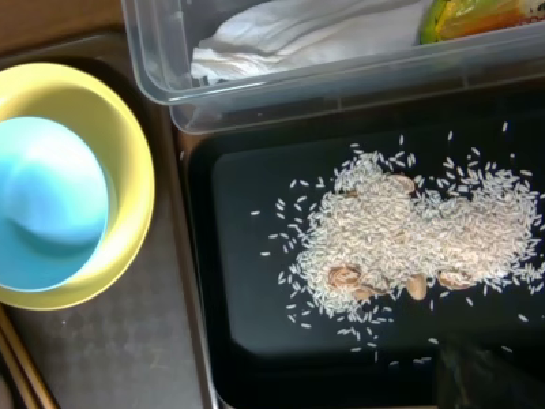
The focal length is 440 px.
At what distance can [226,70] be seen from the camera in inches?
11.90

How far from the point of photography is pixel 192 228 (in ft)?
1.033

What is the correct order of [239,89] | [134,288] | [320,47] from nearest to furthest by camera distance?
[239,89] < [320,47] < [134,288]

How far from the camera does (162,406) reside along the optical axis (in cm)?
33.1

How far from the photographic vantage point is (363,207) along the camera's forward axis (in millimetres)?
318

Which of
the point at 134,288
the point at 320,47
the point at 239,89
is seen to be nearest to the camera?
the point at 239,89

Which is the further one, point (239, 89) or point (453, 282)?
point (453, 282)

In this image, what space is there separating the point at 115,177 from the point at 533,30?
0.881ft

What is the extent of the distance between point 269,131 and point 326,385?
185 millimetres

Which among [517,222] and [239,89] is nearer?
[239,89]

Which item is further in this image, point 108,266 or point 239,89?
point 108,266

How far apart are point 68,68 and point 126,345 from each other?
21.5 centimetres

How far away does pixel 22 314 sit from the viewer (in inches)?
13.11

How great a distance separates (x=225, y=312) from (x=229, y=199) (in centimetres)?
8.4

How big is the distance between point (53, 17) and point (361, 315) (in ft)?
1.074

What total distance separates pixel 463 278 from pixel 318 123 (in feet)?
0.477

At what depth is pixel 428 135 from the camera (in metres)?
0.322

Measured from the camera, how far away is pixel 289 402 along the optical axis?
0.306 metres

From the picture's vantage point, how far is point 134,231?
32.0 centimetres

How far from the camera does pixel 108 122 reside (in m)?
0.320

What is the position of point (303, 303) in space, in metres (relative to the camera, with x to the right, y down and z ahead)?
(0.021, 0.072, 0.327)

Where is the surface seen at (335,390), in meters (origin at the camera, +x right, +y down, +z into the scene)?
(0.043, 0.130, 0.315)

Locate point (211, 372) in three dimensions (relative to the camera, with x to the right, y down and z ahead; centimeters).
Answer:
(-4.2, 11.5, 29.7)
